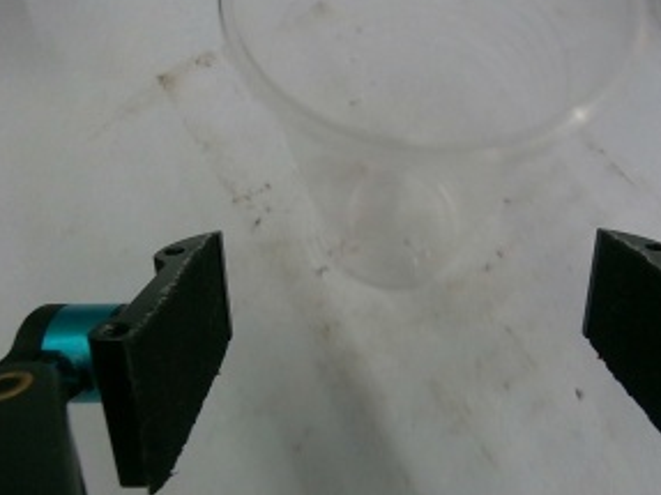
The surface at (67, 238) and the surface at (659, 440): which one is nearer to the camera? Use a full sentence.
Between the surface at (67, 238) and the surface at (659, 440), the one closer to the camera is the surface at (659, 440).
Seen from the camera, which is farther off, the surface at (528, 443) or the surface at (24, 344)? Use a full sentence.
Between the surface at (528, 443) and the surface at (24, 344), the greater distance from the camera belongs to the surface at (528, 443).
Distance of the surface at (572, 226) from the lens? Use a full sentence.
Looking through the camera, the surface at (572, 226) is about 6.5 in away.
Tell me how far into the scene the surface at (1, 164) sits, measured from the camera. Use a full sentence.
The z-distance from the camera to the surface at (1, 164) is 7.2 in.
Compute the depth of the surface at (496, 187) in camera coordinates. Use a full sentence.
From the viewpoint of this photo, the surface at (496, 187) is 6.7 in away.
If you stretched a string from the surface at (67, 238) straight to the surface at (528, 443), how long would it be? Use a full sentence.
distance from the surface at (67, 238) to the surface at (528, 443) is roughly 6.2 in
